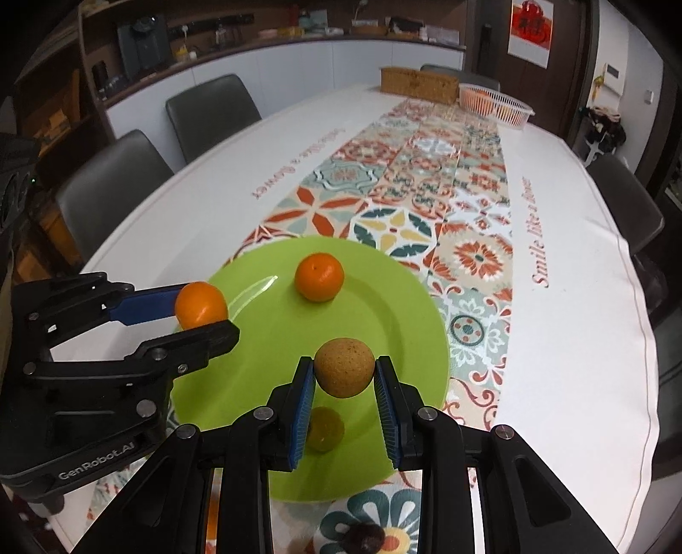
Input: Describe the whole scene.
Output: Two black grippers with blue-lined jaws are working over a green plate on a long white table with a colourful patterned strip down the middle. One holds an orange fruit and the other a brown round object, while more round items sit on the plate. Dark chairs stand around the table, with a basket and a woven box at the far end and a counter with cabinets behind.
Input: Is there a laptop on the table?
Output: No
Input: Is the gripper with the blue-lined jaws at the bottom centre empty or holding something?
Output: Holding a round brown object
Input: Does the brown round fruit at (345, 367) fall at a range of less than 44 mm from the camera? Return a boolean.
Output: false
